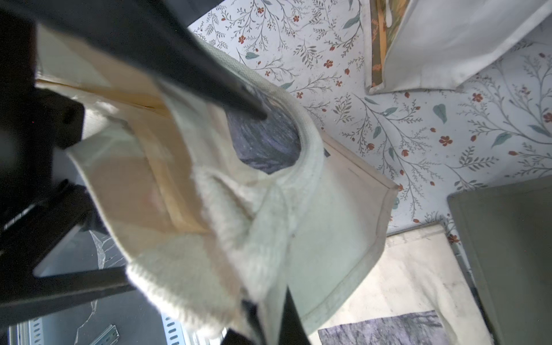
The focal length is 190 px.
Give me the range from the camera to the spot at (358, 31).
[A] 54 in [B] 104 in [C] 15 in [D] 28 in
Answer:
C
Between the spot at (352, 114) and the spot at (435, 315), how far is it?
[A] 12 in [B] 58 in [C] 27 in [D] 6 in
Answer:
A
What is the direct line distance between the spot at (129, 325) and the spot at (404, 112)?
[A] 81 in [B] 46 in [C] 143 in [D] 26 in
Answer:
D
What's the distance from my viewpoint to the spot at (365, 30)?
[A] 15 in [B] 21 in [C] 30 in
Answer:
A
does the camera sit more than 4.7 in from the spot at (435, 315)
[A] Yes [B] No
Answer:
A
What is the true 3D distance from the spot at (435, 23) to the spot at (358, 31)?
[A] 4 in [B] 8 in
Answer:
B
